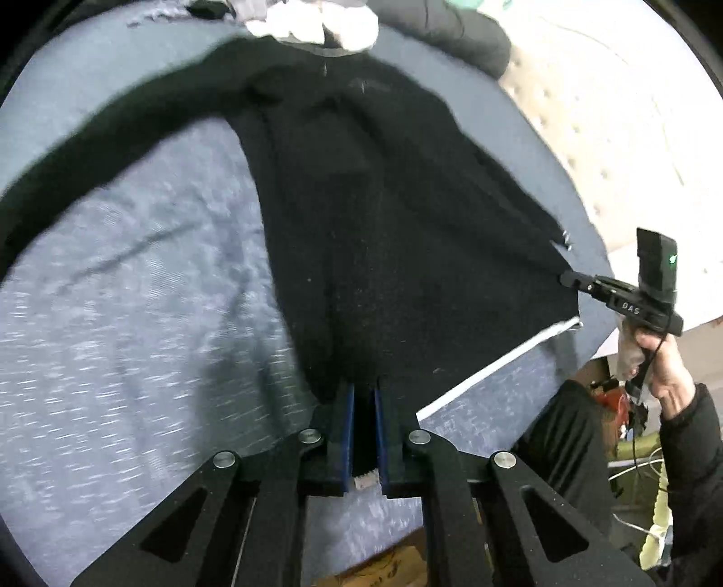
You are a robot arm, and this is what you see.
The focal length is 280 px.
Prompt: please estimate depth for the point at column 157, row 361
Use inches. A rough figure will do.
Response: 5 in

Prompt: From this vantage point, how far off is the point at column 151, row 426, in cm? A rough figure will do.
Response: 12 cm

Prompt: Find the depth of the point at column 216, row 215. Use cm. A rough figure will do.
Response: 18 cm

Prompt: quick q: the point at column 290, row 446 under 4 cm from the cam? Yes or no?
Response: no

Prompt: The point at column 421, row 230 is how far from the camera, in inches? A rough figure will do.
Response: 9 in

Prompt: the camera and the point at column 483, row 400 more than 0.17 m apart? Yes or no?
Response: yes

